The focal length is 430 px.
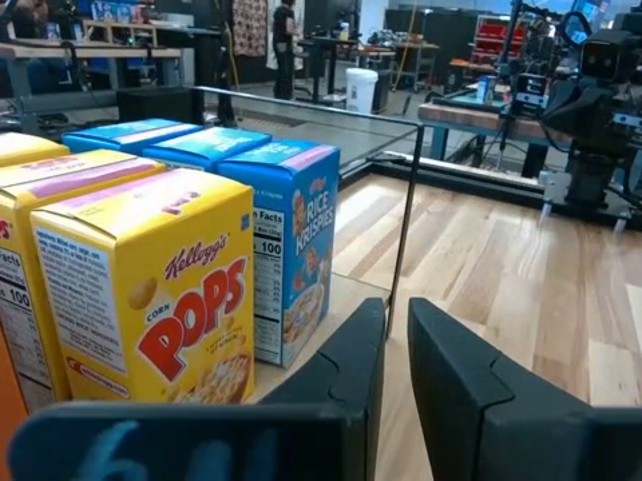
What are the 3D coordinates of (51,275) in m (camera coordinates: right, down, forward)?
(-0.096, 0.013, 0.164)

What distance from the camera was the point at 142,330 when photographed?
6.37 inches

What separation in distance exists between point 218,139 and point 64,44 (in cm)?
356.5

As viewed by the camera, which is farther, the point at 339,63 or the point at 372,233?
the point at 339,63

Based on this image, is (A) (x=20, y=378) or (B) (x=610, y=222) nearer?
(A) (x=20, y=378)

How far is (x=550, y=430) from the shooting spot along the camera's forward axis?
4.2 cm

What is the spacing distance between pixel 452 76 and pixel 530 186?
14.604 ft

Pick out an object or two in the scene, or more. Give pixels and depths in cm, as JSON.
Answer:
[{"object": "blue box", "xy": [292, 241], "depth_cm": 22.6}, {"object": "yellow box", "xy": [166, 289], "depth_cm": 16.6}]

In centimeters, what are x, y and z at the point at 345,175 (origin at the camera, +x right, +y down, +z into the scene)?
(4.3, -10.8, 72.5)

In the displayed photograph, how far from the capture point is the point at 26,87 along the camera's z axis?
10.221ft

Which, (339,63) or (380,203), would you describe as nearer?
(380,203)

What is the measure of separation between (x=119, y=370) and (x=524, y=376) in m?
0.147

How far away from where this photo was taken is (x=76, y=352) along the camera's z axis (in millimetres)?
175

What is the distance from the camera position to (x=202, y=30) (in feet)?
13.624

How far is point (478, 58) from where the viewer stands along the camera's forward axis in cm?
471.0

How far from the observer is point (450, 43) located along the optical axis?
472.1 centimetres

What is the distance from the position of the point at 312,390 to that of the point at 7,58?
3.610 meters

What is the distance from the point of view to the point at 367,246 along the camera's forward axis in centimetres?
52.6
